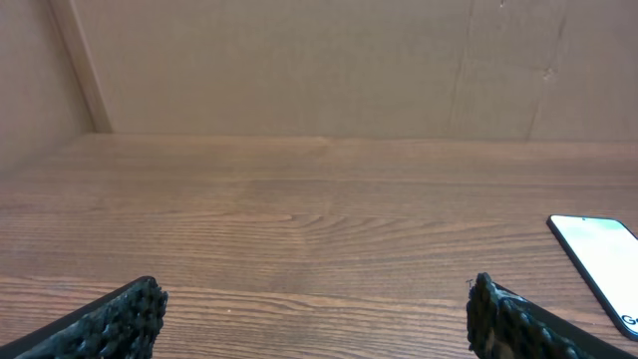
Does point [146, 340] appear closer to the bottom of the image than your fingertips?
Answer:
Yes.
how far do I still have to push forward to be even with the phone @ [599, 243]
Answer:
Approximately 205 millimeters.
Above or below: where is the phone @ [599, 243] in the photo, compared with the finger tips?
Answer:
Above.
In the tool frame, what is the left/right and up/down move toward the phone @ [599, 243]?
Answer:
Right 295 millimeters / down 137 millimeters.
